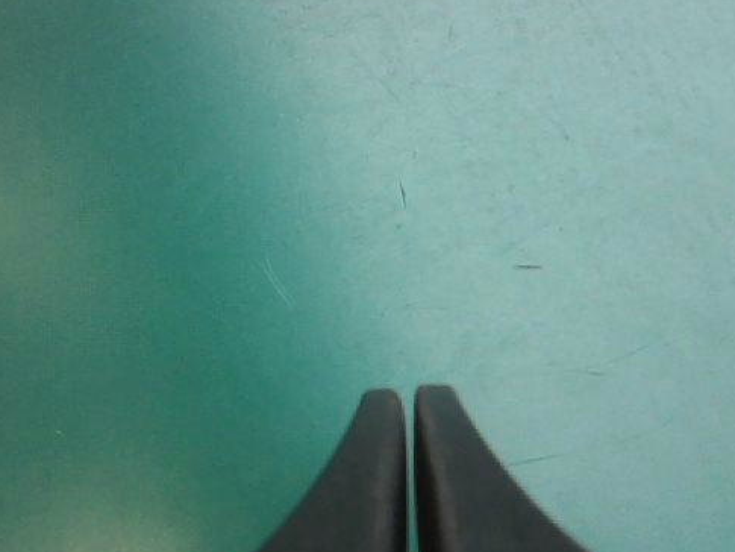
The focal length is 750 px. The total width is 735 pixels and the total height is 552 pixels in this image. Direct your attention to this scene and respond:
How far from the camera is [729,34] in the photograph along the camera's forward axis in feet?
0.89

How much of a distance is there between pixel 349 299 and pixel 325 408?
3.7cm

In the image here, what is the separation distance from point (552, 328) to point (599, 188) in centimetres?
5.3

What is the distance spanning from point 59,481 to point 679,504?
0.628 feet

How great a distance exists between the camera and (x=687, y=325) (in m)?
0.24

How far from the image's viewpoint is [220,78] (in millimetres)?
283

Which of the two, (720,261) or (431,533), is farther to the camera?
(720,261)

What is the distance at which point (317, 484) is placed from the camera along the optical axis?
0.292ft

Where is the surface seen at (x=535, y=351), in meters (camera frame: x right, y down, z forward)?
(0.055, 0.025, 0.244)

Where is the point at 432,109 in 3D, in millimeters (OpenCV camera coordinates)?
(24, -61, 272)

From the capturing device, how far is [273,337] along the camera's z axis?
25.2 cm

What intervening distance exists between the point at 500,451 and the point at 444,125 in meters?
0.12

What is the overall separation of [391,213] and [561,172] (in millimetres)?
62

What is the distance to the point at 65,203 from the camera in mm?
273

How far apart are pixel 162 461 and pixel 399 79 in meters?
0.16

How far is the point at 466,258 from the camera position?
255mm

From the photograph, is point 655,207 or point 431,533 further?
point 655,207

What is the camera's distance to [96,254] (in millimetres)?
266

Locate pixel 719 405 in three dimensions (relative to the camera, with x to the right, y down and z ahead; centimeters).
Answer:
(11.1, 4.1, 23.5)

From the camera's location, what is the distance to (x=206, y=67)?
0.28 meters

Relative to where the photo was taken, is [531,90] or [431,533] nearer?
[431,533]
